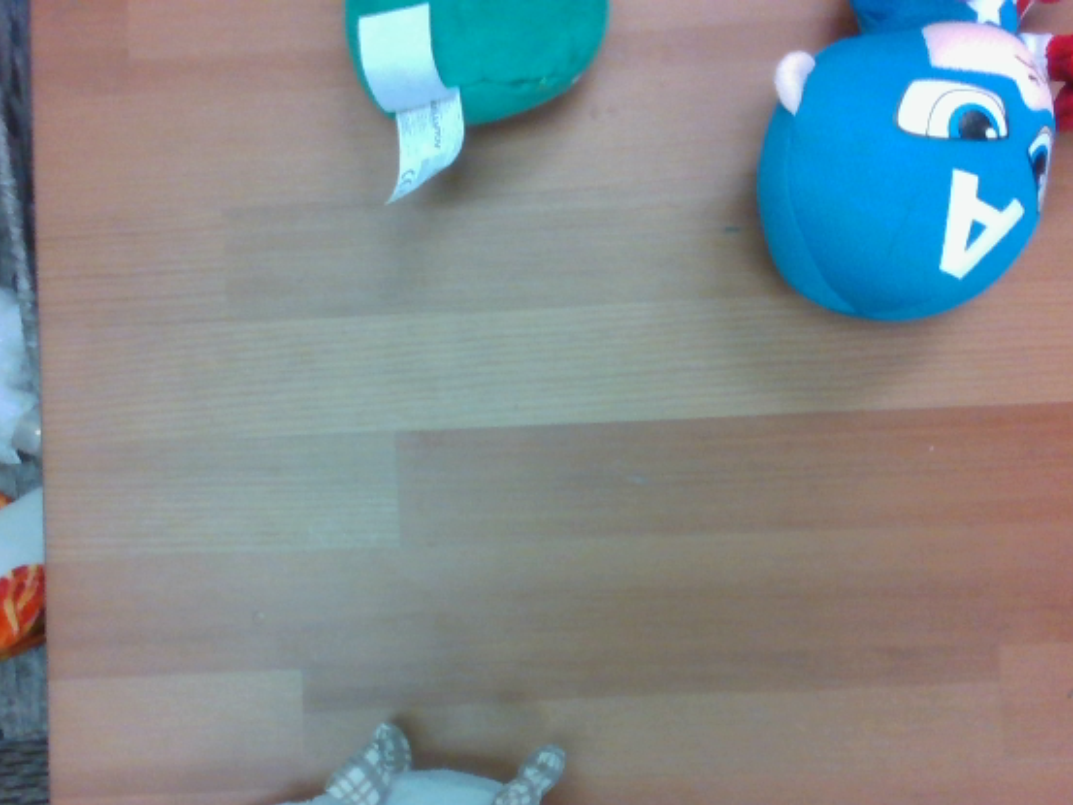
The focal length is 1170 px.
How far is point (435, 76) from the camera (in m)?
0.406
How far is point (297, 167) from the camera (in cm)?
43.9
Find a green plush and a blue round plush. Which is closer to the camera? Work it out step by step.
Green plush: pixel (511, 53), depth ≈ 41.1 cm
Blue round plush: pixel (860, 193), depth ≈ 36.1 cm
Comparison: 36.1 < 41.1
Closer: blue round plush
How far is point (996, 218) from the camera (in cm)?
35.7
